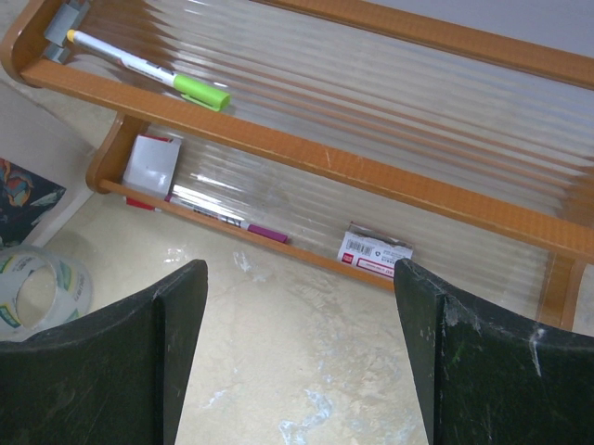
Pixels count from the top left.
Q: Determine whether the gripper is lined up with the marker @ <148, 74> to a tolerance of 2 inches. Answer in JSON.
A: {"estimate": false}
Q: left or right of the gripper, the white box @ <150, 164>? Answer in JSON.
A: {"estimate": "left"}
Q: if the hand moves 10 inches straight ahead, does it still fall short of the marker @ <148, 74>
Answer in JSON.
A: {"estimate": false}
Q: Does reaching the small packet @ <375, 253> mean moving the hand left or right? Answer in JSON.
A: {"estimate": "right"}
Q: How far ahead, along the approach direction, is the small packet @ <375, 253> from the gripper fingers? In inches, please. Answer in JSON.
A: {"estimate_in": 5}
